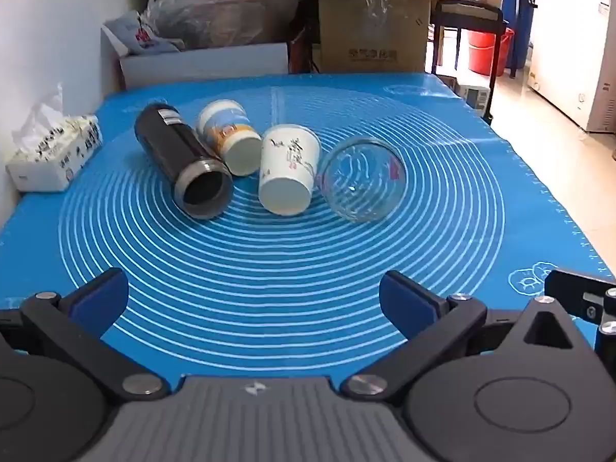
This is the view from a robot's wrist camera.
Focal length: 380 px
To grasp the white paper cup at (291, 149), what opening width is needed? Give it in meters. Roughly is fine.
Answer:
0.06 m
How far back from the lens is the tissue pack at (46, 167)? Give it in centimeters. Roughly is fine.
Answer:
I'd say 44 cm.
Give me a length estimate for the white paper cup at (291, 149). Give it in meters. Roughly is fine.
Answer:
I'd put the white paper cup at (291, 149) at 0.10 m.
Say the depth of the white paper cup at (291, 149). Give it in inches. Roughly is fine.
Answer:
Somewhere near 15 in.
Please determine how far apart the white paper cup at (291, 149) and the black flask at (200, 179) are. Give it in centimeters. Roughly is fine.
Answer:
Roughly 10 cm.
